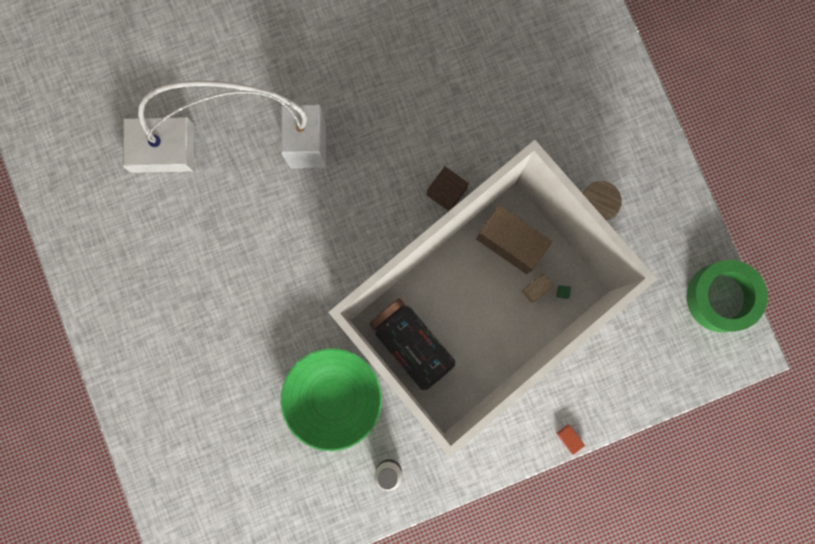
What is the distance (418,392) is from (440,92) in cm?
50.4

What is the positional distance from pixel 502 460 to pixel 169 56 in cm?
87.4

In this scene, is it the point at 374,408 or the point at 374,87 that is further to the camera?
the point at 374,87

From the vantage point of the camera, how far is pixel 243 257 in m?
1.418

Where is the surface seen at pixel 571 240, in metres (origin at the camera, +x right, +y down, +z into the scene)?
(0.266, -0.050, 1.385)

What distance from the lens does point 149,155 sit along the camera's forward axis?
1.389 meters

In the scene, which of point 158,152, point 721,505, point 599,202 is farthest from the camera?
point 721,505

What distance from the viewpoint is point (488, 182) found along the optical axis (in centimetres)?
120.8

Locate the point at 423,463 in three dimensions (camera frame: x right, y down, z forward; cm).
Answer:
(2.5, 30.9, 138.2)

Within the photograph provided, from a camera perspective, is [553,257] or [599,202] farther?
[553,257]

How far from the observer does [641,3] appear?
2.127 m

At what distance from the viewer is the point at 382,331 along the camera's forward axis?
52.72 inches

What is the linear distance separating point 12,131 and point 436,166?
71.7cm

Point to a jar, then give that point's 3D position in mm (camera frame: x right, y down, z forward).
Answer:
(413,344), at (9, 113, 1328)

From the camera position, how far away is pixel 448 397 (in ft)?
4.563

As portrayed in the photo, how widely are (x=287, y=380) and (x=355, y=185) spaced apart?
341 millimetres

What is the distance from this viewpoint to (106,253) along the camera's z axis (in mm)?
1419

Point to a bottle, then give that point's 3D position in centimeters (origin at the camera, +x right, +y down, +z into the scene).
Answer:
(388, 474), at (-2.9, 30.3, 128.2)

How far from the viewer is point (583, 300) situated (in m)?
1.407
